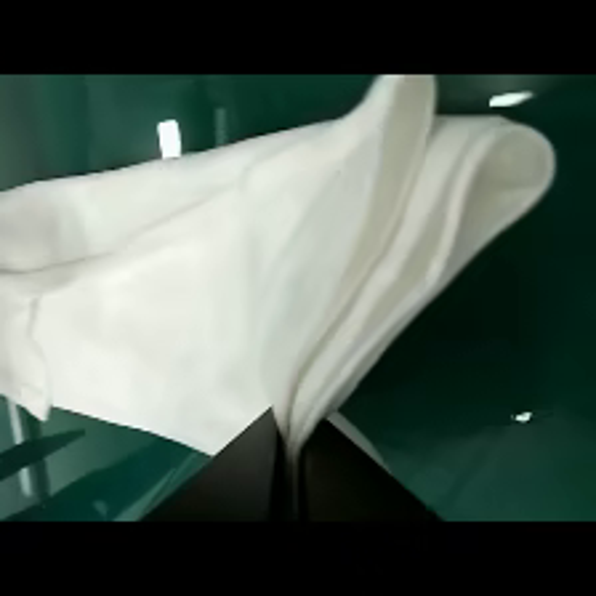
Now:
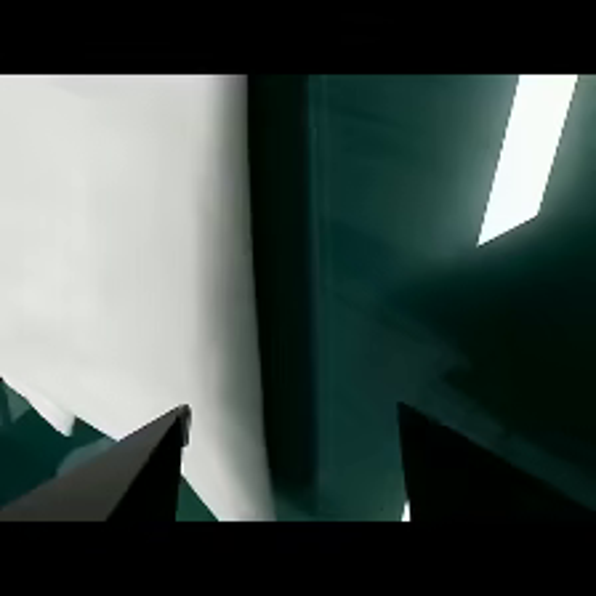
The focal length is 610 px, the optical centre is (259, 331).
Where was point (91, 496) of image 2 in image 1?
on the gripper
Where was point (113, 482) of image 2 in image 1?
on the gripper
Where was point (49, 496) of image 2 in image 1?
on the gripper
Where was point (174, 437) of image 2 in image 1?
on the gripper
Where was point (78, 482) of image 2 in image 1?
on the gripper
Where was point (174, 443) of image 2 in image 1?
on the gripper
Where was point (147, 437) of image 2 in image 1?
on the gripper
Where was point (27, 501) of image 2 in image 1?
on the gripper
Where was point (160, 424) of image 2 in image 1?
on the gripper
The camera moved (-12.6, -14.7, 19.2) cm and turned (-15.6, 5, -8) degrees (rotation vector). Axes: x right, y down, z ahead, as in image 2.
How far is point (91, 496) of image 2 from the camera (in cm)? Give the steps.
Same point in image 1: it moves with the camera, so can't triangulate
Depth by eye ≈ 11.0 cm
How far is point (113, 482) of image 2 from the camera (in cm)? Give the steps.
Same point in image 1: it moves with the camera, so can't triangulate
Depth by eye ≈ 11.6 cm
